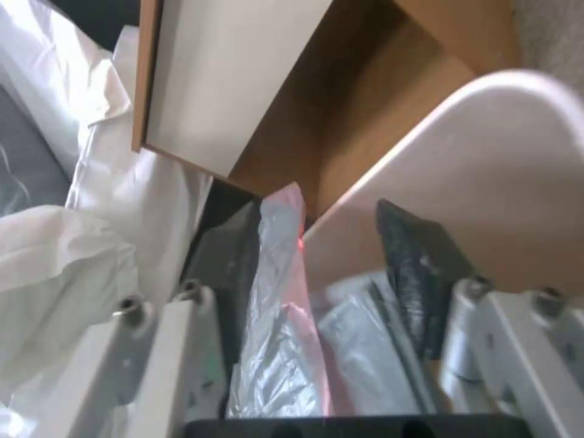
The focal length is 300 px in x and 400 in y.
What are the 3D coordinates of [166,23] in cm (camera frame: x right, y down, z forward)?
(-14.0, -16.2, 32.4)

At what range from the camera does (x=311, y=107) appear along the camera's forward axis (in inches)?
29.10

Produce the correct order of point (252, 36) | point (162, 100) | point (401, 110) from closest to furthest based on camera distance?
1. point (252, 36)
2. point (162, 100)
3. point (401, 110)

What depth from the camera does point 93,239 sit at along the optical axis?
43.9 cm

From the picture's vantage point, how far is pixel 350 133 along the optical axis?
61.8 centimetres

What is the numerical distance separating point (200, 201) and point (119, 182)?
14.8 centimetres

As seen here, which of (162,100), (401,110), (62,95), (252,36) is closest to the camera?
(252,36)

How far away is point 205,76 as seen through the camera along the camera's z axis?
0.382 meters

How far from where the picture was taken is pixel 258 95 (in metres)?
0.403

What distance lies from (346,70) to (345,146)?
147 mm

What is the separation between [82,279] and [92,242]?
42 mm

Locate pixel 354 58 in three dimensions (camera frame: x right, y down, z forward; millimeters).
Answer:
(135, -268, 653)

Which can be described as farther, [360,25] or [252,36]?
[360,25]

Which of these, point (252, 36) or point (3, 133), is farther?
point (3, 133)

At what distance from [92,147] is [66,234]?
0.581ft

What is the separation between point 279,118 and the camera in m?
0.679

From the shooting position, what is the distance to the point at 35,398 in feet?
1.261

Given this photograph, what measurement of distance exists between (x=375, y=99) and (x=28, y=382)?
63.2 centimetres

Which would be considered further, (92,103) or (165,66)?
(92,103)

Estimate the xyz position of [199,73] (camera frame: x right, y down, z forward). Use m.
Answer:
(-0.123, -0.141, 0.381)

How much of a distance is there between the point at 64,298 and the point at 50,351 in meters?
0.055

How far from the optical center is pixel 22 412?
380 millimetres

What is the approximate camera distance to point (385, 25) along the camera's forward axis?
57.6cm
